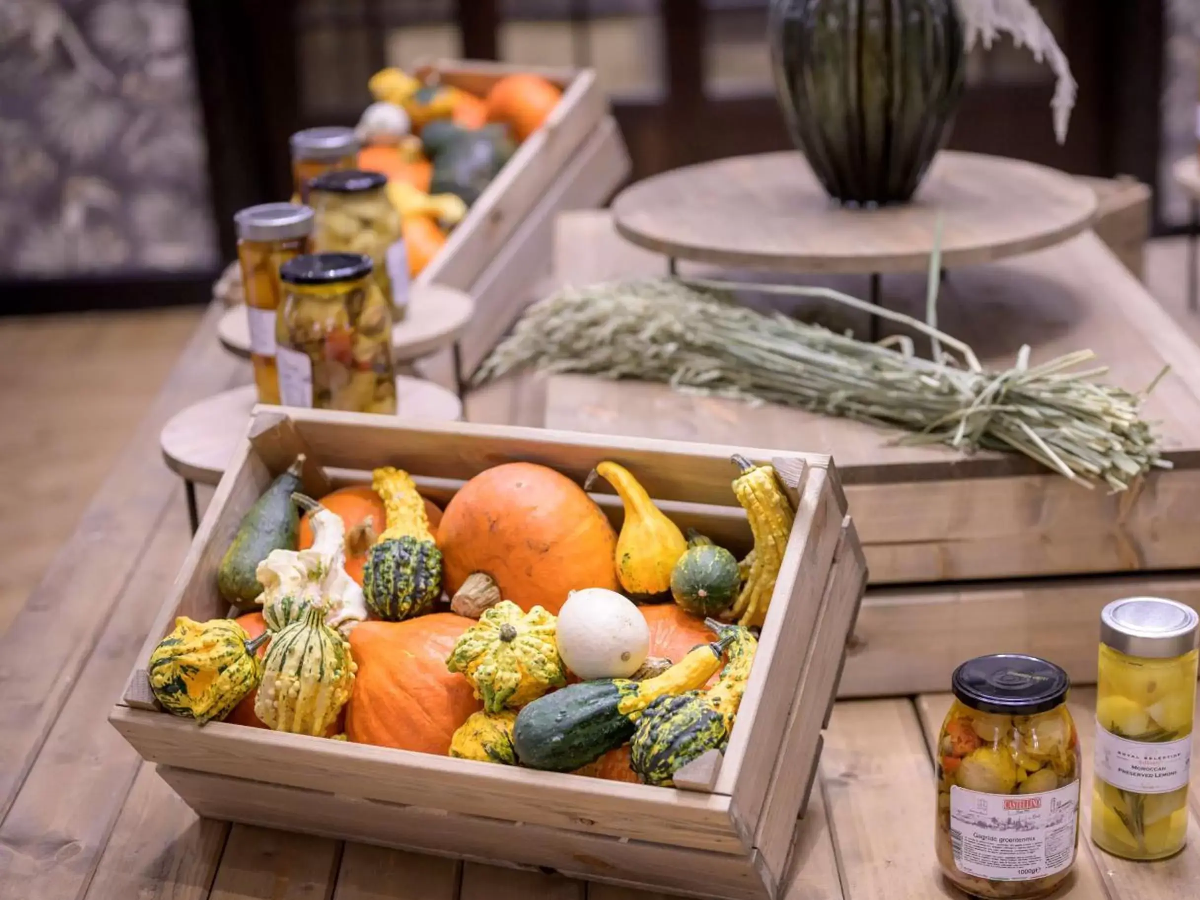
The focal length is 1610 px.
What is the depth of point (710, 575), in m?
1.72
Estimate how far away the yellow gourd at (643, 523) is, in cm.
176.0
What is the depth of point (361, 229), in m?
2.36
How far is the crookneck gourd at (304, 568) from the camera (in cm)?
175.7
